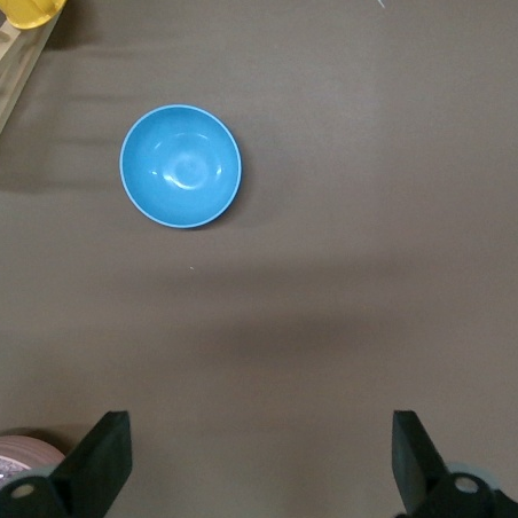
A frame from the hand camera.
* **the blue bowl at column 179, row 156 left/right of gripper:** left
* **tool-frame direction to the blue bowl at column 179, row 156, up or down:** up
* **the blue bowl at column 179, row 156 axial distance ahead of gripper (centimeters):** 38.3
